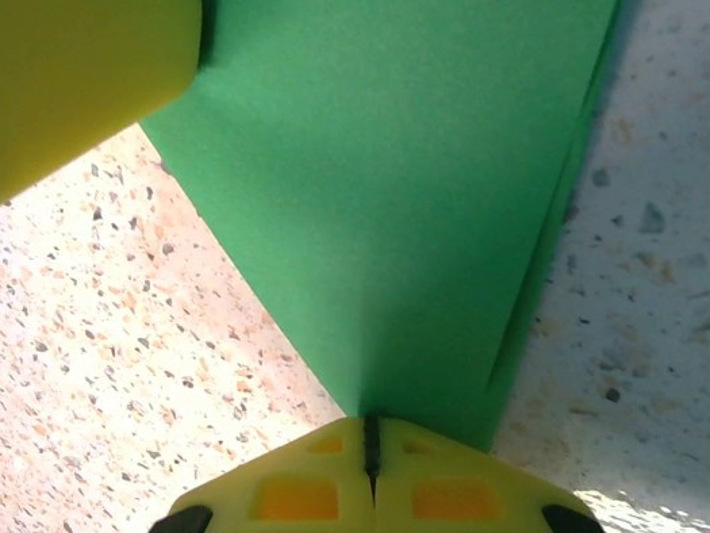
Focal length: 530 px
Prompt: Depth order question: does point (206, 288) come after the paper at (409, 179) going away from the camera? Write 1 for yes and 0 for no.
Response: 1

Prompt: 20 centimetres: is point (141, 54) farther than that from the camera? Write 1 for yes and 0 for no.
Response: 0

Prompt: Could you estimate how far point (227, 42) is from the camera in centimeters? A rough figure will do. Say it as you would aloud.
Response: seven centimetres

